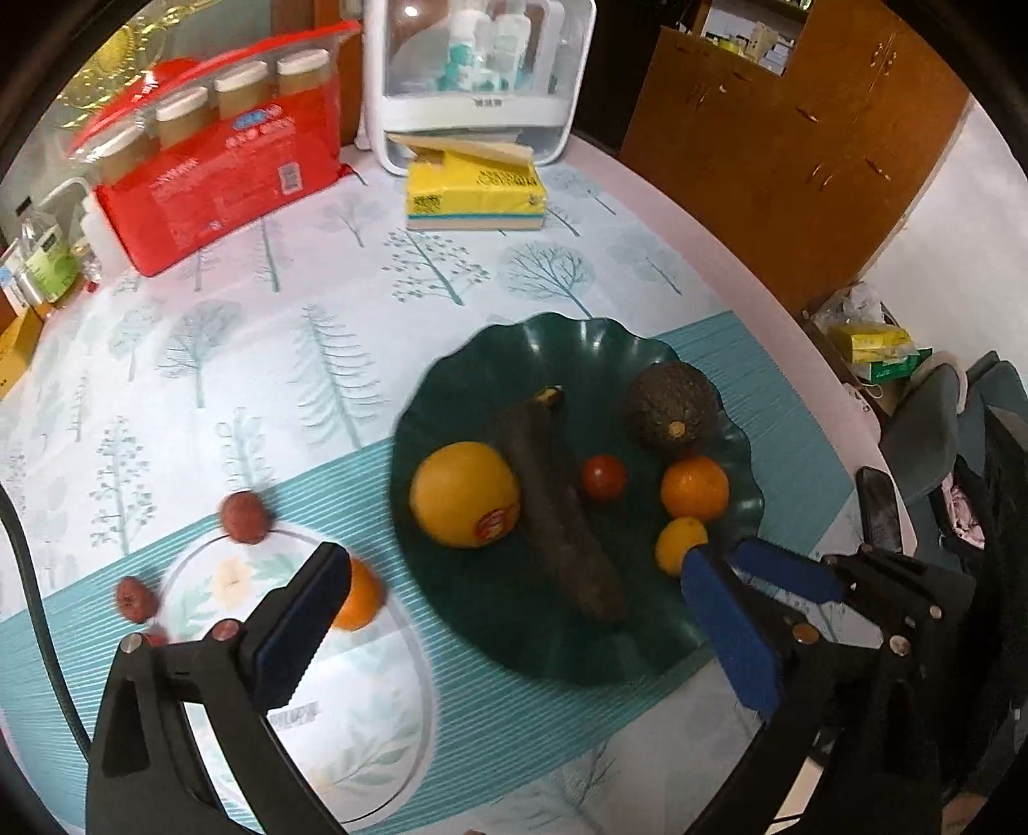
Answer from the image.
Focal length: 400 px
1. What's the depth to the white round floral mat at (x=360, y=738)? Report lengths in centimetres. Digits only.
15.6
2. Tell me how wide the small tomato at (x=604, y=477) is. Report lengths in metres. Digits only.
0.026
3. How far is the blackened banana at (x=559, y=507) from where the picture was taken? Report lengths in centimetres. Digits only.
19.6
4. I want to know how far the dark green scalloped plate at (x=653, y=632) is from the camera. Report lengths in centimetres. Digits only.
19.1
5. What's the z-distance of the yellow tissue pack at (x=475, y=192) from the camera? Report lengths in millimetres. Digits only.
310
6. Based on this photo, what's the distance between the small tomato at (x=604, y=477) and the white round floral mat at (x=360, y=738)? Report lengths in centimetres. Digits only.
20.2
